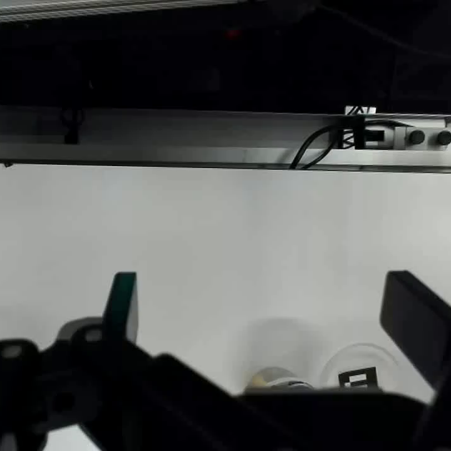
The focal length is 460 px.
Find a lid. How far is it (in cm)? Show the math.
Location: (361, 371)
Edges: (326, 364), (398, 368)
Span in the image = √((398 − 326)² + (368 − 364)²) = 72 px
True span ≈ 10.3 cm
Depth = focal length × true span / span in the image = 460 × 10.3 / 72 = 65.8 cm
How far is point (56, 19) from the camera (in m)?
0.524
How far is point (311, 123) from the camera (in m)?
0.783
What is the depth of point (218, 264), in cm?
62.0
